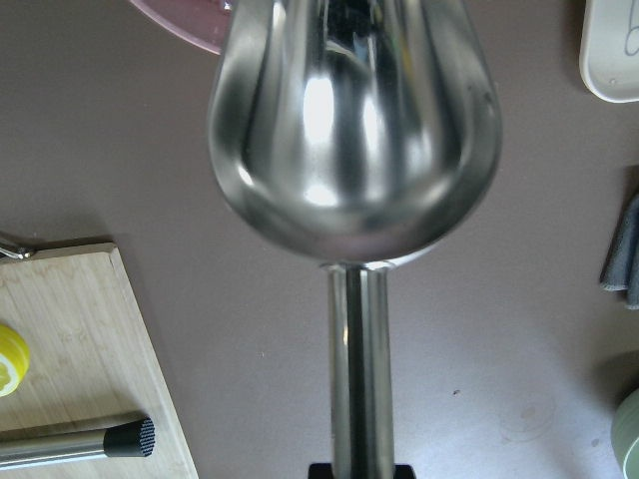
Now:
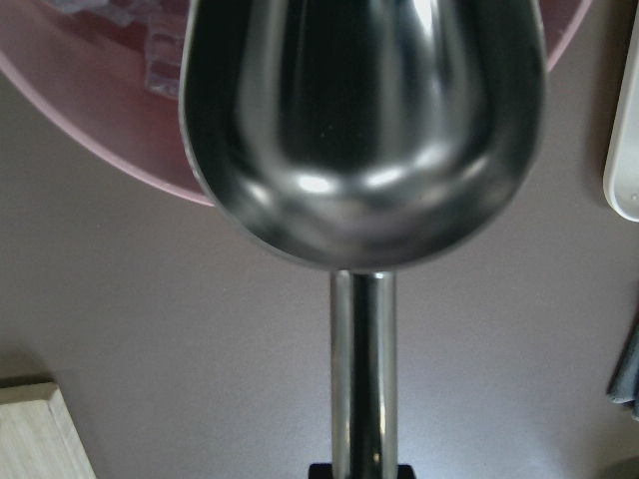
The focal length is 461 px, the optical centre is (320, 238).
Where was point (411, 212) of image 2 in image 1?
moved
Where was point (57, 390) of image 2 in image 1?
[116, 248]
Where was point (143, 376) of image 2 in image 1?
[183, 241]
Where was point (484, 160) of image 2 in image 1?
moved
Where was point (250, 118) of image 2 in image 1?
moved
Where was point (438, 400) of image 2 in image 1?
[437, 279]
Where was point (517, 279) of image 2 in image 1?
[506, 162]
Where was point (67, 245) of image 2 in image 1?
[122, 121]
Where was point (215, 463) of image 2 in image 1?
[244, 326]
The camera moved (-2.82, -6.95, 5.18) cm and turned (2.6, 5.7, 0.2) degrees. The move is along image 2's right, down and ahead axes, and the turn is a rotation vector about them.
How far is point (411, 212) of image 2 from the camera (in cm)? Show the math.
Same point in image 1: it moved, so can't triangulate
Depth by eye ≈ 10.8 cm
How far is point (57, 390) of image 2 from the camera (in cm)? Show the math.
Same point in image 1: (116, 248)
Lens distortion: small
Corrected for the turn = (116, 248) rotated by (-2.6, -5.7, -0.2) degrees = (58, 271)
Shift in y = 271 - 390 = -119 px
Pixels from centre = 271 - 238 = 33 px
Depth = (focal length × move down - pixels from centre × move ahead) / shift = (461 × (-6.95) - 33 × 5.18) / (-119) = (-3203.95 - 170.94) / (-119) = -3374.89 / (-119) = 28.4 cm
